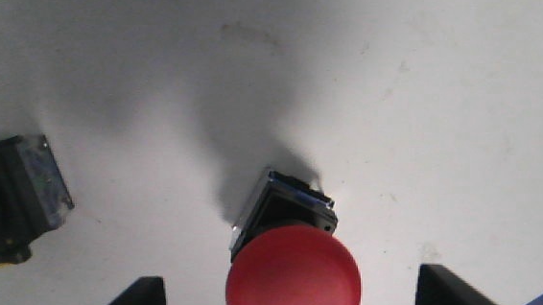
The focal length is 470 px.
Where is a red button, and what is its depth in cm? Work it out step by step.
Pixel: (294, 284)
Edge pixels: (226, 290), (360, 290)
Span in the image = 360 - 226 = 134 px
True span ≈ 3.8 cm
Depth = focal length · true span / span in the image = 470 · 3.8 / 134 = 13.3 cm
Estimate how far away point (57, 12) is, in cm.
18.4
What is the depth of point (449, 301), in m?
0.097
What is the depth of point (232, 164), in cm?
20.4
